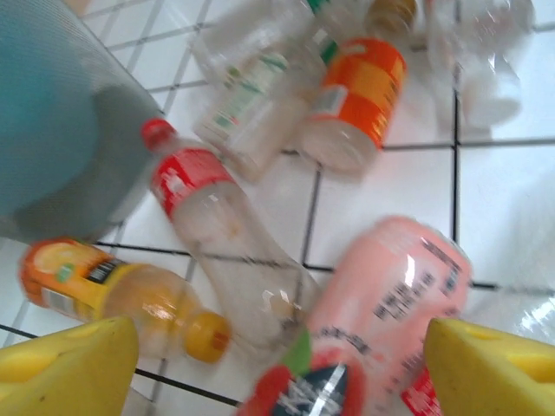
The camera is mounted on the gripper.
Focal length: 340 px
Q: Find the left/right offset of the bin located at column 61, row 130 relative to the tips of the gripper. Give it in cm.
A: For the bin located at column 61, row 130: 16.3cm left.
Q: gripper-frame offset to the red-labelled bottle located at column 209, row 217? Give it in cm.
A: In the gripper's frame, the offset from the fingertips to the red-labelled bottle located at column 209, row 217 is 5.1cm left, 4.5cm down and 15.3cm forward.
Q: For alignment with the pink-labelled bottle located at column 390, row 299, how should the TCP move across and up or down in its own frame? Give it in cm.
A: In the tool frame, pointing the fingers straight at the pink-labelled bottle located at column 390, row 299 calls for a shift of 5.3cm right and 3.8cm down.
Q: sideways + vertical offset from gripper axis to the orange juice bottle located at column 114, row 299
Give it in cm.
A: To center the orange juice bottle located at column 114, row 299 on the tool axis, the gripper moves 11.5cm left and 8.9cm down.
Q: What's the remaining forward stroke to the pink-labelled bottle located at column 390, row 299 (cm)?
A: It's 5.8cm.
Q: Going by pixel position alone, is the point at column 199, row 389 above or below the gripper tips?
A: The point at column 199, row 389 appears below the gripper tips in the frame.
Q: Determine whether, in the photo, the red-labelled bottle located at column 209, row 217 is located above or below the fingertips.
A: The red-labelled bottle located at column 209, row 217 appears above the fingertips in the photo.
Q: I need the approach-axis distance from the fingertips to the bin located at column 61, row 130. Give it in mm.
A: That'd be 184mm.
